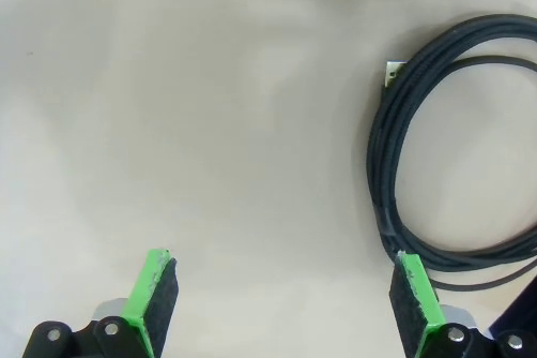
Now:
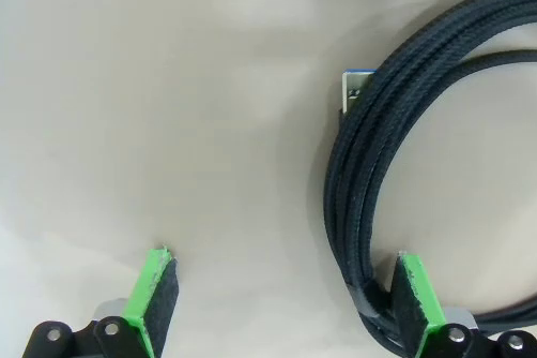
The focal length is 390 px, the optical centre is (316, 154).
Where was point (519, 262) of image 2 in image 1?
[500, 211]
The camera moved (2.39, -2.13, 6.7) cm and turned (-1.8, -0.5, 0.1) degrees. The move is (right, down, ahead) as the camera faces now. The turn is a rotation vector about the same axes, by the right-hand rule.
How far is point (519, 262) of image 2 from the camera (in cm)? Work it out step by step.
Match in image 1: (500, 211)
Lens distortion: too large to triangulate
Depth: about 16.0 cm
